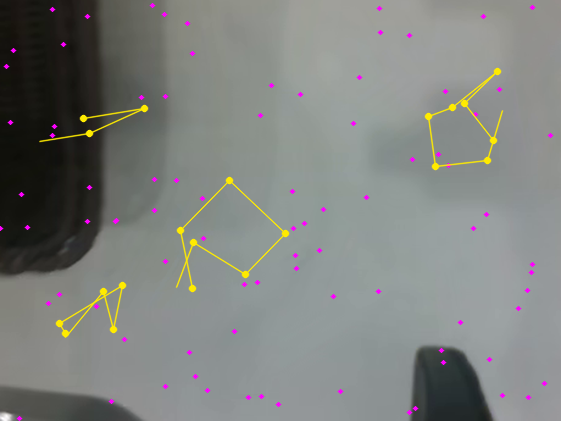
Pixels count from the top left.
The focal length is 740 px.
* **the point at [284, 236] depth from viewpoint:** 42.7 cm
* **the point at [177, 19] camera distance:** 40.5 cm
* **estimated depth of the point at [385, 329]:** 43.2 cm
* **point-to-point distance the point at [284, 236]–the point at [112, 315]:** 11.9 cm
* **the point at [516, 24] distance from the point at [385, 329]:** 18.1 cm
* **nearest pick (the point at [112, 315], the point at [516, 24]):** the point at [516, 24]
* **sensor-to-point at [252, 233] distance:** 42.9 cm
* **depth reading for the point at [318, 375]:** 44.5 cm
